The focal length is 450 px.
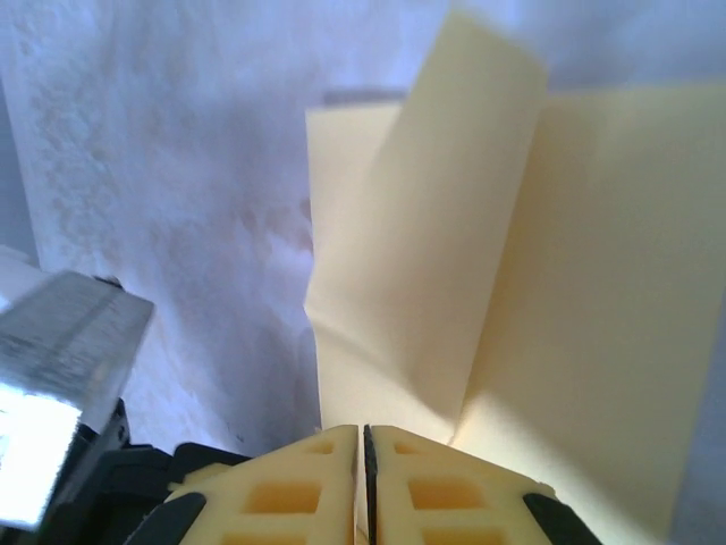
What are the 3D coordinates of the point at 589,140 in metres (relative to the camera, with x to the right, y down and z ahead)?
(0.039, -0.024, 0.076)

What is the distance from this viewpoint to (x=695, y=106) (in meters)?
0.065

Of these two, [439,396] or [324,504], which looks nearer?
[324,504]

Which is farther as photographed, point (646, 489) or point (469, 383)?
point (469, 383)

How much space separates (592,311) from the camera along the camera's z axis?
8.1cm

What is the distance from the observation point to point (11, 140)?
482 millimetres

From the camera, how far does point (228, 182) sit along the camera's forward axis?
165mm

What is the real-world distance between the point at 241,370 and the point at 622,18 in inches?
6.70

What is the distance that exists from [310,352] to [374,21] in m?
0.098

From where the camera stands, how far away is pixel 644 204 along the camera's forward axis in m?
0.072

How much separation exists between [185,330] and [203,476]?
10.2 centimetres

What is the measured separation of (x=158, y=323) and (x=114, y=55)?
14.1 cm

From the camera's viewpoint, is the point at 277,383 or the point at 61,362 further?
the point at 277,383

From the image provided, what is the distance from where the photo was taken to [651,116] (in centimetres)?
6.9

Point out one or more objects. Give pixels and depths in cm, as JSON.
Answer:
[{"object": "paper", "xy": [566, 284], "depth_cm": 8.4}]

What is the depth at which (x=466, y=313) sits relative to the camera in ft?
0.321

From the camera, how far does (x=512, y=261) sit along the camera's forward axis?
9.1cm

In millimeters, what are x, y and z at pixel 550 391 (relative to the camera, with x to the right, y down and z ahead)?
(38, 23, 90)
